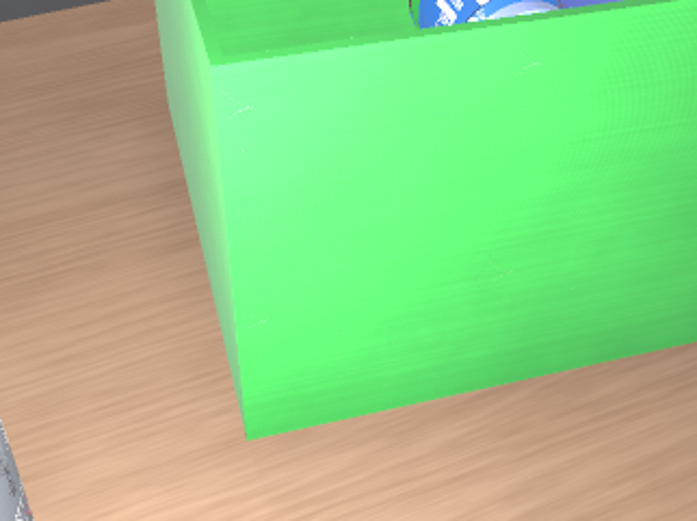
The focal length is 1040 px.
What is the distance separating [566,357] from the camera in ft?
1.81

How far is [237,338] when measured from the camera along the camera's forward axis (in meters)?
0.47

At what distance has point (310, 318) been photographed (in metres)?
0.48

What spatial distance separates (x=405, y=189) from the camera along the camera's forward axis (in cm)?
44.0

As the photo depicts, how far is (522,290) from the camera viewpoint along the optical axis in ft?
1.66

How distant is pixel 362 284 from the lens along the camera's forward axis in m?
0.47
